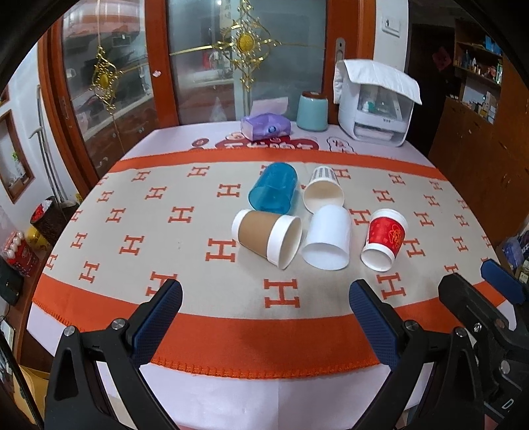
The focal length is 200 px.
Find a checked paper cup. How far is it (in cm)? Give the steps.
Position in the image: (324, 193)
Endpoints: (303, 193), (339, 184)
Apparent size = √((339 - 303)² + (193 - 184)²) = 37 px
True size ≈ 6.3 cm
Depth = focal length · true size / apparent size = 200 · 6.3 / 37 = 34.1 cm
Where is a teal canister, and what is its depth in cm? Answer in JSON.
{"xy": [311, 111], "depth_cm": 58.9}
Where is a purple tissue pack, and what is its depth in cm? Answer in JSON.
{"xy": [265, 127], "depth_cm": 55.8}
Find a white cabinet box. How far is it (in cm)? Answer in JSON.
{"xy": [377, 106], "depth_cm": 51.9}
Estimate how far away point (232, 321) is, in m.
0.231
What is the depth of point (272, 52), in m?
0.546
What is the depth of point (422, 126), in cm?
162.9
